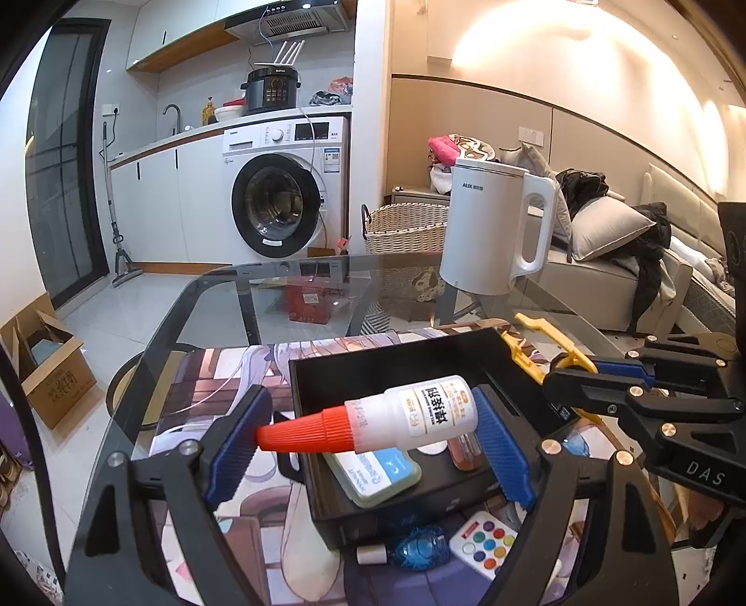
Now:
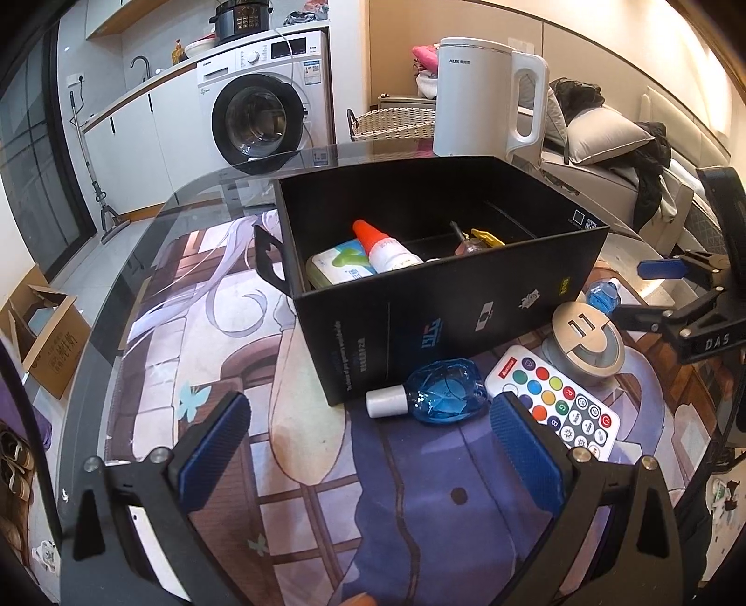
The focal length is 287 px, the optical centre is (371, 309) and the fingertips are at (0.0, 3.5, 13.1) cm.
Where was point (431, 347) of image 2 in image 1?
[408, 524]
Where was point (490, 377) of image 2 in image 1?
[454, 538]
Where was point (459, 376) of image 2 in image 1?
[429, 540]
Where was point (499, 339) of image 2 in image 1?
[469, 504]
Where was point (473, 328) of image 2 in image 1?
[444, 508]
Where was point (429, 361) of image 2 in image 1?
[406, 530]
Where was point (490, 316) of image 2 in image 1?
[457, 503]
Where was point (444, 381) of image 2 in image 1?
[417, 543]
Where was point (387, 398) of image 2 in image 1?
[372, 553]
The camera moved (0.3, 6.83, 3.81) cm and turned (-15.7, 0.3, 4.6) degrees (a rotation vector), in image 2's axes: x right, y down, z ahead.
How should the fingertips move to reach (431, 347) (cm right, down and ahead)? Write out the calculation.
Match in image 1: (408, 524)
Lens distortion: too large to triangulate
Depth ≈ 12.9 cm
Right of the camera = (x - centre x) * depth / focal length = (431 - 371) * 12.9 / 287 = 2.7 cm
Down from the camera = (y - centre y) * depth / focal length = (347 - 309) * 12.9 / 287 = 1.7 cm
From the fingertips = (right, down, depth) - fingertips = (2.7, 1.7, 12.9) - (0.0, 3.5, 13.1) = (2.7, -1.8, -0.2) cm
Between the fingers? maybe
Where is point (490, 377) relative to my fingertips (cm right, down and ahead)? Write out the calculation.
Match in image 1: (454, 538)
Lens distortion: too large to triangulate
Depth ≈ 13.7 cm
Right of the camera ≈ 6.2 cm
Down from the camera ≈ 3.5 cm
From the fingertips = (right, down, depth) - fingertips = (6.2, 3.5, 13.7) - (0.0, 3.5, 13.1) = (6.2, 0.0, 0.6) cm
Between the fingers? no
